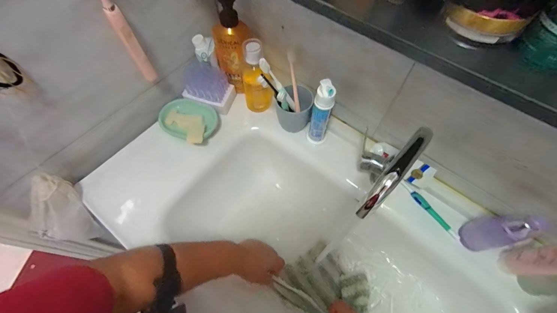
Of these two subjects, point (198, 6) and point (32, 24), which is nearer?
point (32, 24)

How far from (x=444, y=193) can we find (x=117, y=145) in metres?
0.72

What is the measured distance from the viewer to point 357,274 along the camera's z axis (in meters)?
0.60

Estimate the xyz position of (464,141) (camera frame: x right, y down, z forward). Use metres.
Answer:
(0.306, -0.024, 0.429)

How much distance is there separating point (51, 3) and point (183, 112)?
289mm

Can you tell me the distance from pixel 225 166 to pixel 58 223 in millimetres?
352

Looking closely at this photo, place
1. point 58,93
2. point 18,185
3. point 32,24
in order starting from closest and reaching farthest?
1. point 32,24
2. point 58,93
3. point 18,185

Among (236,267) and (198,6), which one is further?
(198,6)

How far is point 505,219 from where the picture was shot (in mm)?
416

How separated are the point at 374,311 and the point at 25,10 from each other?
81.8 centimetres

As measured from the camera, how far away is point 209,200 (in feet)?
2.00

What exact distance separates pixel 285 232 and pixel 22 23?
1.998 ft

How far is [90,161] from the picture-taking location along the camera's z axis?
1.913 feet

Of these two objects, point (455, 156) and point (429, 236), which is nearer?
point (455, 156)

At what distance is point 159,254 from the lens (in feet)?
1.20

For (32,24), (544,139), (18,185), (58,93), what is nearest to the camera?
(544,139)

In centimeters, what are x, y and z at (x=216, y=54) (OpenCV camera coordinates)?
(-14.1, -23.4, 59.5)

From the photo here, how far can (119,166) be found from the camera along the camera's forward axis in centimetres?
59.2

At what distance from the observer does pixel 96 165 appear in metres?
0.59

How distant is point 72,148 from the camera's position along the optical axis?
54.4 cm

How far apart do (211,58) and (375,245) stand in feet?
1.92

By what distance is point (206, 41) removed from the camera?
0.59 metres

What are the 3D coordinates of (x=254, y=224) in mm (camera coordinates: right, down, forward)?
(-59, 168, 643)
